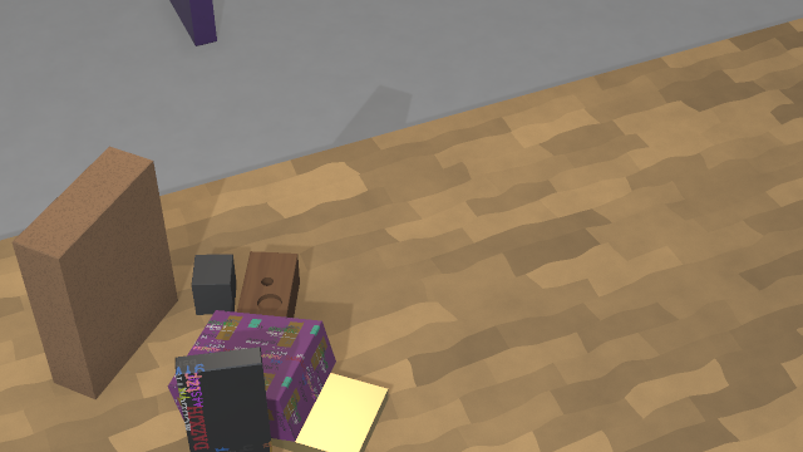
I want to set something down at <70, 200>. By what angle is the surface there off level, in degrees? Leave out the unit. 0
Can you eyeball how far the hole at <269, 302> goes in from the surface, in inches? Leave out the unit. 0.2
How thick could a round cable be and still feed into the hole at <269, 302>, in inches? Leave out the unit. 0.8
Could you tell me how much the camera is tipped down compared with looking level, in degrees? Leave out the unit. 43
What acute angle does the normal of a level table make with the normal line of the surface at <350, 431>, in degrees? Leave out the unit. 0
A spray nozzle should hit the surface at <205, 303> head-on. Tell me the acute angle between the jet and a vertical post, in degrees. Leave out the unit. 90
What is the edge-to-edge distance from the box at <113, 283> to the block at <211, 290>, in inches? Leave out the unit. 0.6
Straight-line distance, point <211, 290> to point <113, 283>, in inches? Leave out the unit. 3.7
